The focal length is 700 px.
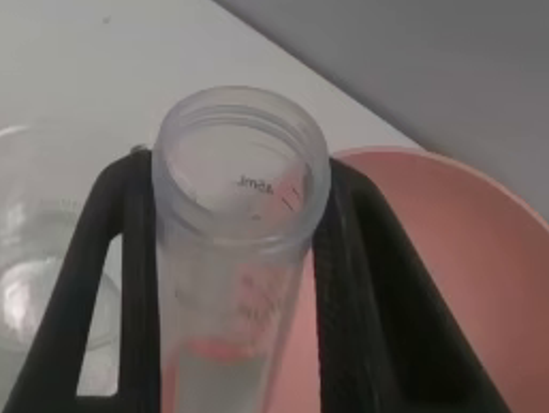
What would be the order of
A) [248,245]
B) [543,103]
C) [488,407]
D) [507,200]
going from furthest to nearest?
[543,103] > [507,200] > [248,245] > [488,407]

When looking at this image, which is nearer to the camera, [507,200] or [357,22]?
[507,200]

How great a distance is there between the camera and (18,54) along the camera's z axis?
35.5 cm

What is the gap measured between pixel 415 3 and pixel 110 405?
0.304 m

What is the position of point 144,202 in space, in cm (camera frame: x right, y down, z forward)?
(-2.2, -0.1, 11.4)

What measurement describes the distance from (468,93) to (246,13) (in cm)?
13.1

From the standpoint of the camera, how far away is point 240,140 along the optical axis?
0.404 feet

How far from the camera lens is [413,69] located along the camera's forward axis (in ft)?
1.219

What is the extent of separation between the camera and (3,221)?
311 mm

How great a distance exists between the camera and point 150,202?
11.5cm

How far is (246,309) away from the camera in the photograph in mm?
122

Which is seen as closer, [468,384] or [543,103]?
[468,384]

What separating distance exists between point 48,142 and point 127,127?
42 mm

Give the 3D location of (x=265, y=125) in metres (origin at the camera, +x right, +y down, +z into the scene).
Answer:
(-0.002, -0.014, 0.122)

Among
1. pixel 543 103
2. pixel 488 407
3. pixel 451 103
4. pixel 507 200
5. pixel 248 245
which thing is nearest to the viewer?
pixel 488 407

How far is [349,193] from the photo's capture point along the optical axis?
11.6cm

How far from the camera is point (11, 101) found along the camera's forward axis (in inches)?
13.44

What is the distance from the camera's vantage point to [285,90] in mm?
395

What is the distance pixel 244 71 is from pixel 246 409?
27.5cm

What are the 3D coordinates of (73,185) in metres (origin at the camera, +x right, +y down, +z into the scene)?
(-0.099, -0.010, 0.330)

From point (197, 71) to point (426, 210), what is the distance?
0.148m

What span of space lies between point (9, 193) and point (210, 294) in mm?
232

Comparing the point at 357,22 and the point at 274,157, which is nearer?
the point at 274,157
